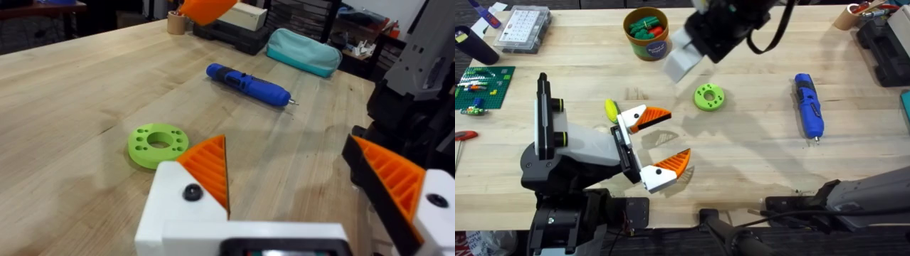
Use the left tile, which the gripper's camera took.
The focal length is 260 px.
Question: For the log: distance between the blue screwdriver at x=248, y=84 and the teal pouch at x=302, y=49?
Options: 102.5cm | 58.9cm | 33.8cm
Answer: 33.8cm

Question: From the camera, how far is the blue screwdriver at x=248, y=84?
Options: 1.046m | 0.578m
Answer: 0.578m

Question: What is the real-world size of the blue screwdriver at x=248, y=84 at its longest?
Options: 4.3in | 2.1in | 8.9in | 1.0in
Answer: 8.9in

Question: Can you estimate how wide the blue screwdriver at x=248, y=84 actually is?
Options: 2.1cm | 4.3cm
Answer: 4.3cm

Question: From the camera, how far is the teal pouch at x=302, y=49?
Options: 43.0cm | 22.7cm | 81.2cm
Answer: 81.2cm

